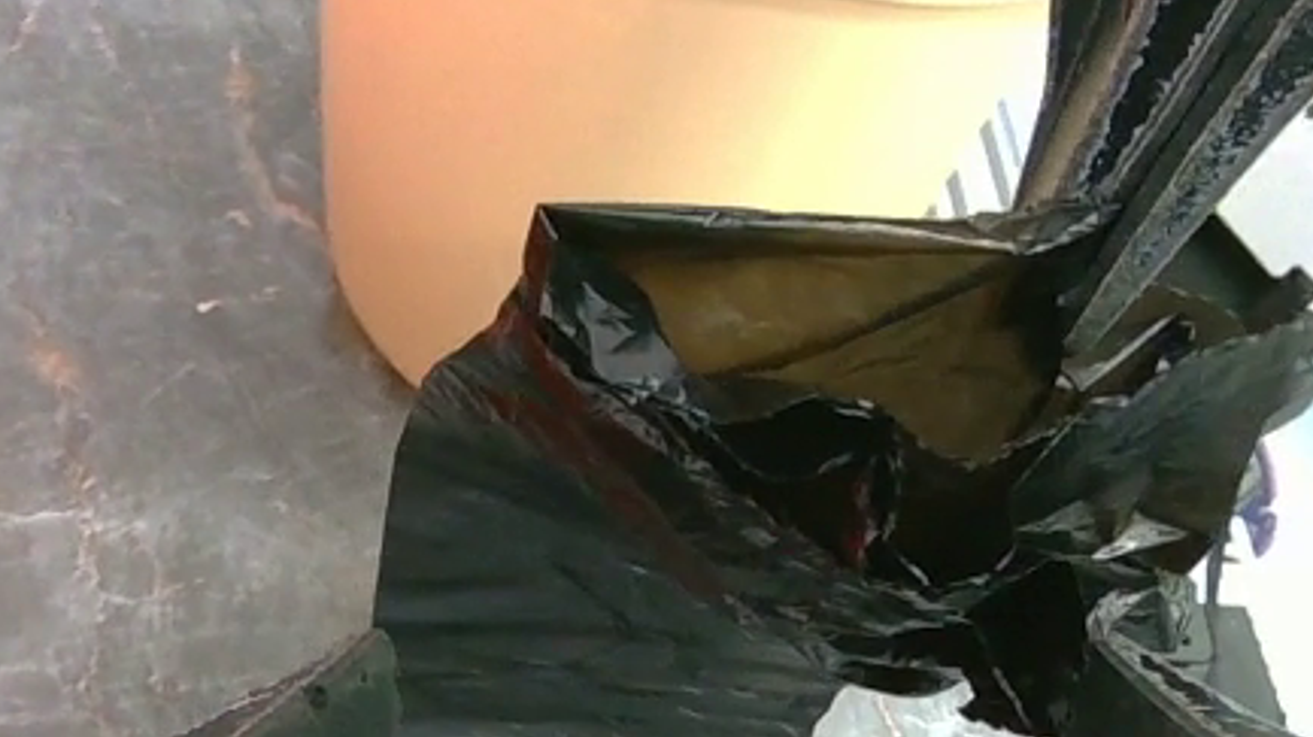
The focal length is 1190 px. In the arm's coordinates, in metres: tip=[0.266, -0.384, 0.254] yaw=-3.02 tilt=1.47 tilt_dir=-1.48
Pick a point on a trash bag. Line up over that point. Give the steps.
Trash bag: pixel (753, 462)
Going straight down, the gripper lands at: (723, 666)
Offset right in the picture ≈ -0.005 m (measured in the arm's xy plane; from this camera angle, the point appears right of the landing spot)
Offset up in the picture ≈ 0.007 m
Picture right, in the arm's axes = (cos(yaw), sin(yaw)) = (cos(-3.02), sin(-3.02)) = (-0.993, -0.121)
Picture up, in the arm's axes = (-sin(yaw), cos(yaw)) = (0.121, -0.993)
Move = offset right × picture right + offset up × picture up = -0.005 × (-0.993, -0.121) + 0.007 × (0.121, -0.993) = (0.006, -0.006) m
Target = tip + move = (0.266, -0.384) + (0.006, -0.006) = (0.272, -0.390) m
Length of the move = √(0.006² + (-0.006)²) = 0.008 m
Lined up to begin with (within 0.02 m)? 0.008 < 0.02, so yes
